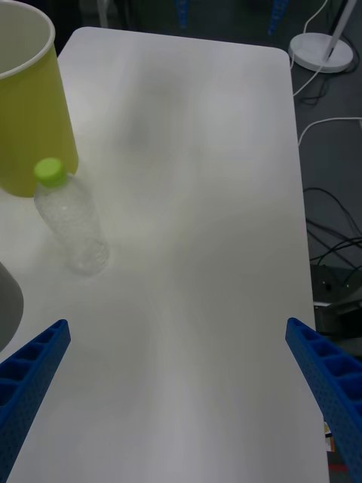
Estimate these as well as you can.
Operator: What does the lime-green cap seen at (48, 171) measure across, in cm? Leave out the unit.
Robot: 3.0
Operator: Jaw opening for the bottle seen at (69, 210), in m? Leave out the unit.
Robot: 0.057
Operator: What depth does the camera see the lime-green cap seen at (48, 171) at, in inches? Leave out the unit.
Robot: 11.8
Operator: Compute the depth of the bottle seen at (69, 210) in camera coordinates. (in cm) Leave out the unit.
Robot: 33.0
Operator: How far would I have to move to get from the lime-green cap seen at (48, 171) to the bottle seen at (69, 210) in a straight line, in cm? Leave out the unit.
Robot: 4.8
